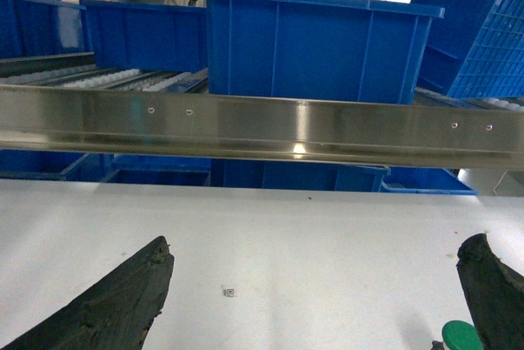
Query: how to center the jaws on the green button @ (x=462, y=341)? left or right, up or down, how much
Give it in mm. Roughly is fine.
Result: right: 147; down: 212
Query: Along the gripper's forward direction, how far do the fingertips have left to the green button @ (x=462, y=341) in mm? Roughly is fine. Just the number.
Result: 108
